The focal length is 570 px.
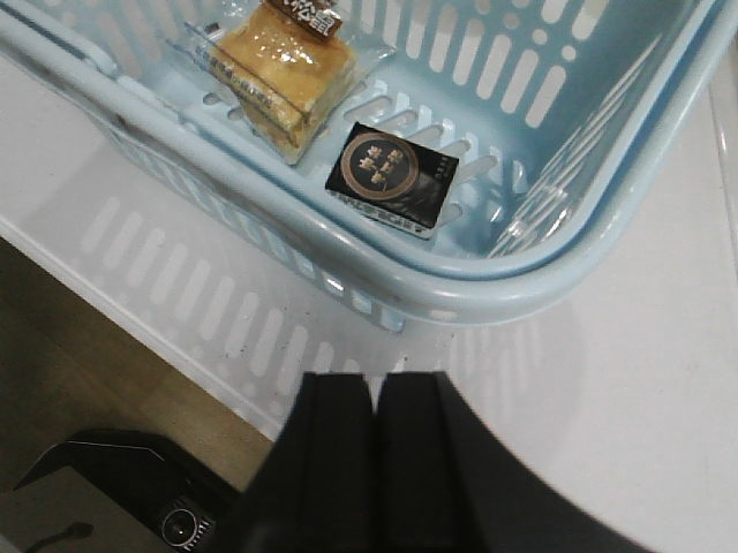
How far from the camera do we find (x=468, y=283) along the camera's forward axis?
172 mm

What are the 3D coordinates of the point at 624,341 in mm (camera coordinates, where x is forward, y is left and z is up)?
(361, -163, -49)

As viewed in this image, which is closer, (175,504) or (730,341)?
(730,341)

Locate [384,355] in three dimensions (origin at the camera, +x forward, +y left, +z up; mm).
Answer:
(351, -12, -57)

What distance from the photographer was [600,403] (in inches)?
13.63

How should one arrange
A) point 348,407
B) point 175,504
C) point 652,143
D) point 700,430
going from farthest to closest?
point 175,504 → point 700,430 → point 652,143 → point 348,407

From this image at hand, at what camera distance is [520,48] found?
340 mm

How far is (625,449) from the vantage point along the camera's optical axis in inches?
13.28

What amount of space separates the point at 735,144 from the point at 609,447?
24.4cm

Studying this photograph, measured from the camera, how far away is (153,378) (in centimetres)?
108.5

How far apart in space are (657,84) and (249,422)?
268 millimetres

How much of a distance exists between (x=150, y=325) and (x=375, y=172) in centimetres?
16.9

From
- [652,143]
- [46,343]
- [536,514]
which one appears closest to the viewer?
[536,514]

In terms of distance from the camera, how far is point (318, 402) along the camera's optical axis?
97 mm

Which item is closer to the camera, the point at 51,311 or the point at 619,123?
the point at 619,123

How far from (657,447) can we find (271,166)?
11.41 inches

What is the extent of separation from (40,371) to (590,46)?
43.88 inches

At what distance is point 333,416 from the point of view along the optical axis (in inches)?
3.67

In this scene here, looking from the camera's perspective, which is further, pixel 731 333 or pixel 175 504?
pixel 175 504

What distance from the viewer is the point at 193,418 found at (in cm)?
106.2

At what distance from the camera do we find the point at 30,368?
1.085 meters

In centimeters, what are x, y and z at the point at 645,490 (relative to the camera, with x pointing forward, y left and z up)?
(33.0, -16.1, -13.1)

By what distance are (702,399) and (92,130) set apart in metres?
0.436
